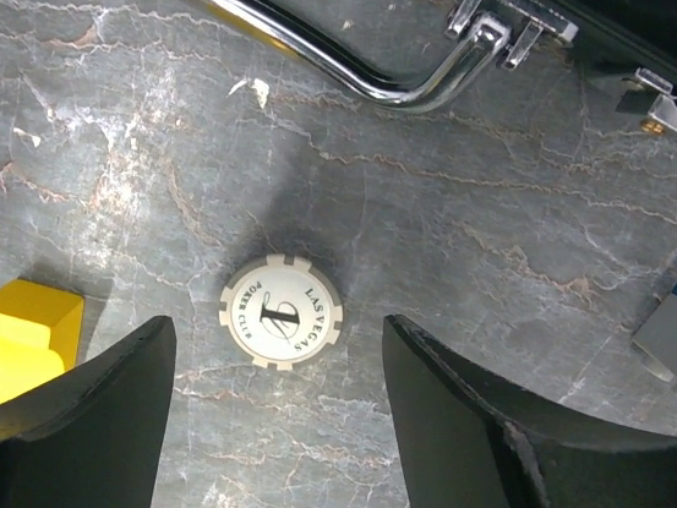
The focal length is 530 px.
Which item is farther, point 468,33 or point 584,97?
point 584,97

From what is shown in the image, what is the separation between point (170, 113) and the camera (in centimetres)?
15.5

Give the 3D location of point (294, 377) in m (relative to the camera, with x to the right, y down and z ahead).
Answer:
(-0.016, 0.043, 0.183)

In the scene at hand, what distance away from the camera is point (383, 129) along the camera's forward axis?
15.9cm

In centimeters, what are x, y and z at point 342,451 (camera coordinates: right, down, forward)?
(0.1, 7.2, 19.3)

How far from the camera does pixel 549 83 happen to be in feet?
0.514

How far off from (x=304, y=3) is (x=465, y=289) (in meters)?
0.099

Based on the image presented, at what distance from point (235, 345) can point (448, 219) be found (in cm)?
8.2

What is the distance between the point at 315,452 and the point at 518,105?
135 mm

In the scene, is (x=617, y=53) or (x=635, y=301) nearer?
(x=617, y=53)

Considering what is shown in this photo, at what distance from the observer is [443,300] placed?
176 millimetres

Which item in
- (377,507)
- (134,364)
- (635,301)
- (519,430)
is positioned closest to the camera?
(519,430)

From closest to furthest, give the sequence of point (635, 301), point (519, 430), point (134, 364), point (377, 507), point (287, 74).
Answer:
point (519, 430), point (134, 364), point (287, 74), point (635, 301), point (377, 507)

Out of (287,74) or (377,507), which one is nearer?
(287,74)

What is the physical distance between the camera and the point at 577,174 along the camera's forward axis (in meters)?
0.165

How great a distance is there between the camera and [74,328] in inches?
6.61

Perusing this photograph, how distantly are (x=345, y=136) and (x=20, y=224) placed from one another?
0.360 feet

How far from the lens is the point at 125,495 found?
0.316ft

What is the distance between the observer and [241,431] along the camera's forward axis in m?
0.190

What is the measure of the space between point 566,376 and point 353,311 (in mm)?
76

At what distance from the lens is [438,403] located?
0.098m

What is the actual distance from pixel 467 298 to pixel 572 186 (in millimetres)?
46

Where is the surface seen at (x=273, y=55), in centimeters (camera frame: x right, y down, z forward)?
(-1.9, -5.7, 15.2)
